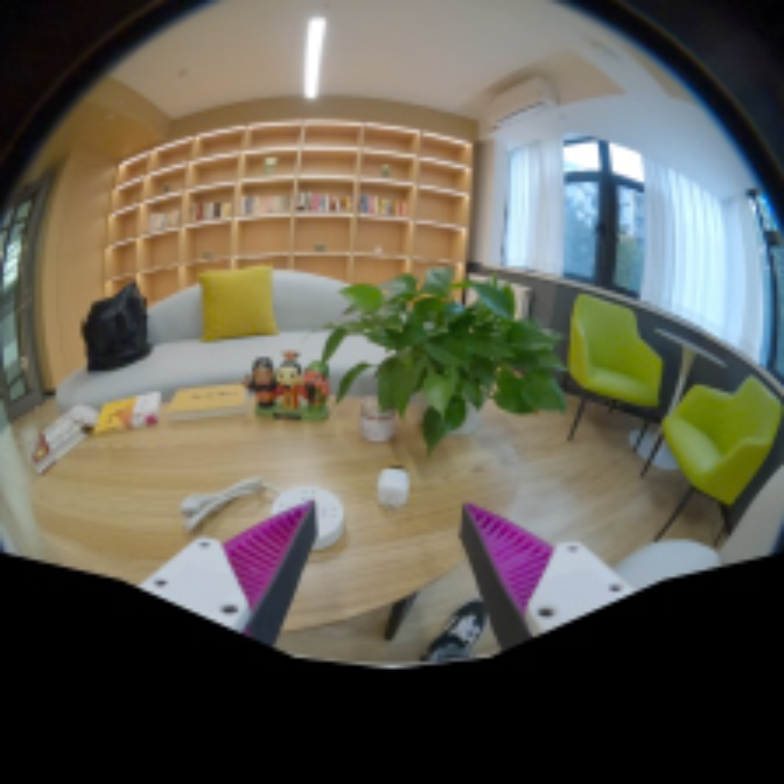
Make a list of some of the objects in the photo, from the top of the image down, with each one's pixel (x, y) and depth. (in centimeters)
1. yellow pillow: [236, 302], 131.4 cm
2. light gray sofa: [302, 302], 151.7 cm
3. green potted plant: [460, 348], 43.5 cm
4. green chair: [607, 355], 162.9 cm
5. colorful cartoon figurine: [288, 376], 63.2 cm
6. colorful cartoon figurine: [316, 376], 63.4 cm
7. colorful cartoon figurine: [264, 379], 63.1 cm
8. yellow book: [222, 400], 64.3 cm
9. white cube: [393, 488], 41.4 cm
10. round white power strip: [327, 509], 38.8 cm
11. black sneaker: [467, 624], 55.2 cm

